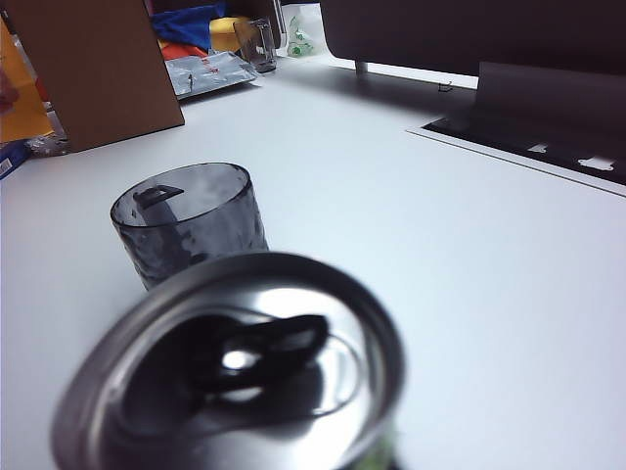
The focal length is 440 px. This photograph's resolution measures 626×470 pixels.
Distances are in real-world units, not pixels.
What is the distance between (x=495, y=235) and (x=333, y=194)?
0.158 metres

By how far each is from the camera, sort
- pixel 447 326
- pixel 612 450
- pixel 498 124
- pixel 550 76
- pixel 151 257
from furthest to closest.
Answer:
pixel 498 124
pixel 550 76
pixel 447 326
pixel 151 257
pixel 612 450

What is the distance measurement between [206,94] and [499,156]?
641 millimetres

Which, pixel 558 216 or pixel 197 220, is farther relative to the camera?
pixel 558 216

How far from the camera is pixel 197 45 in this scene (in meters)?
0.990

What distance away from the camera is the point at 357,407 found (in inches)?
8.81

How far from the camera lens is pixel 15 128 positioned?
0.756 metres

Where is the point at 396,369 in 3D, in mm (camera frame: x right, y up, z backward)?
(42, -73, -238)

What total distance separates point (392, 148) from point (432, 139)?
0.150ft

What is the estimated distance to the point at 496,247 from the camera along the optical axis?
314mm

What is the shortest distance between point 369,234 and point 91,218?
30.6 cm

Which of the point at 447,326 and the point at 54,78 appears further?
the point at 54,78

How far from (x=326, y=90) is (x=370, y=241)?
0.490 metres

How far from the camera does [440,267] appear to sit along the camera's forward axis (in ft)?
0.999

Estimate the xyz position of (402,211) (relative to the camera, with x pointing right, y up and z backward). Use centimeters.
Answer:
(7.2, 1.9, -37.9)

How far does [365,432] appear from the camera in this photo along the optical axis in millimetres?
211

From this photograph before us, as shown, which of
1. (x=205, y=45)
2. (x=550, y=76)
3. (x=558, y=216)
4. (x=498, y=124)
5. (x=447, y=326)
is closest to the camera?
(x=447, y=326)

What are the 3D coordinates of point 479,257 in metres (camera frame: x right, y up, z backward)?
(0.111, -0.016, -0.308)

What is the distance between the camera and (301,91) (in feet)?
2.588

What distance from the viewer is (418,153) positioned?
47.5 centimetres

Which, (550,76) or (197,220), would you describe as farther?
(550,76)

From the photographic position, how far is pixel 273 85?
864 mm

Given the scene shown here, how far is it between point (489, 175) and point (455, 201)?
0.054 meters
